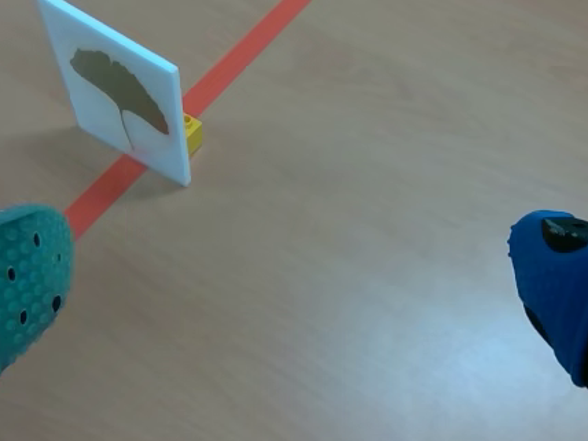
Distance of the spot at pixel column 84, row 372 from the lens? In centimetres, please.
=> 29.6 centimetres.
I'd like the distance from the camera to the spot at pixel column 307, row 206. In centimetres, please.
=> 35.5 centimetres.
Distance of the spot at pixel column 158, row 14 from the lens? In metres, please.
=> 0.446 metres.
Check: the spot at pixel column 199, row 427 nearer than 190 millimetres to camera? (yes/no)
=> No.
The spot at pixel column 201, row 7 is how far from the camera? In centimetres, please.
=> 45.3 centimetres.
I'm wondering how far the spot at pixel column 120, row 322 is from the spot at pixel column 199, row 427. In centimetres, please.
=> 7.6 centimetres.
